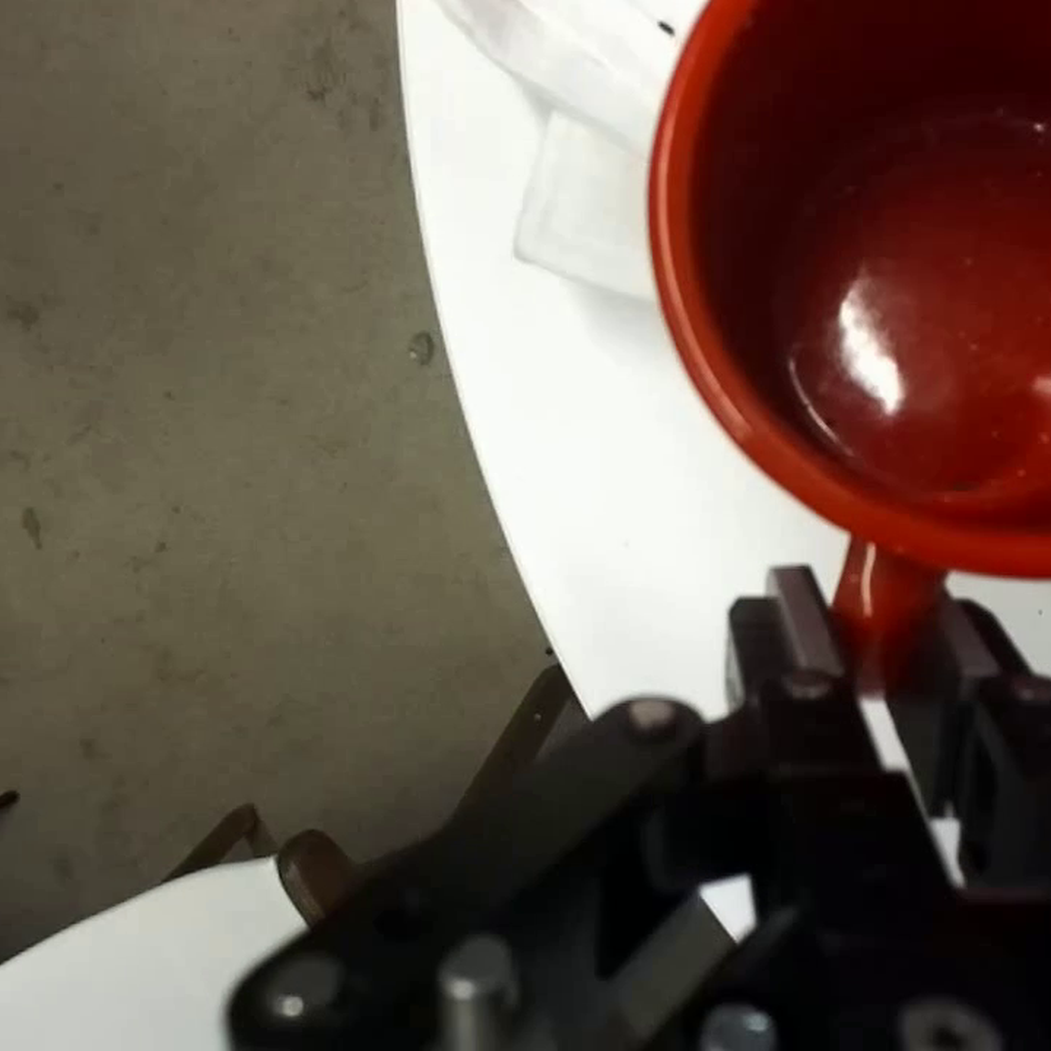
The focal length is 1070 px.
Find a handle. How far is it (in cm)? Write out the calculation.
Location: (889, 593)
Endpoints: (834, 602), (916, 635)
Apparent size = √((916 − 834)² + (635 − 602)²) = 88 px
Real size ≈ 1.2 cm
Depth = focal length × real size / apparent size = 1070 × 1.2 / 88 = 14.6 cm
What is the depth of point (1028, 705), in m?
0.126
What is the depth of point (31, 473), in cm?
142.0
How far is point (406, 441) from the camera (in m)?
1.206
